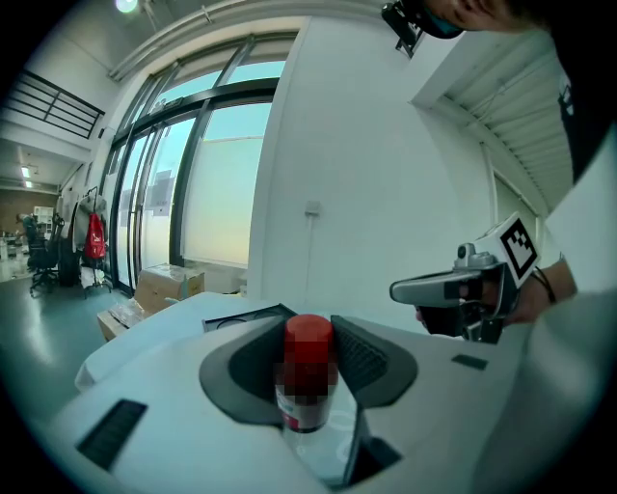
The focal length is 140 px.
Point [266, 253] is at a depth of 89.0 cm.
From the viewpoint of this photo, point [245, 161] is 118.9 cm away.
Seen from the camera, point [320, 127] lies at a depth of 84.2 cm.
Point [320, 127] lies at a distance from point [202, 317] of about 123.7 cm.
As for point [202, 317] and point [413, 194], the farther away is point [413, 194].
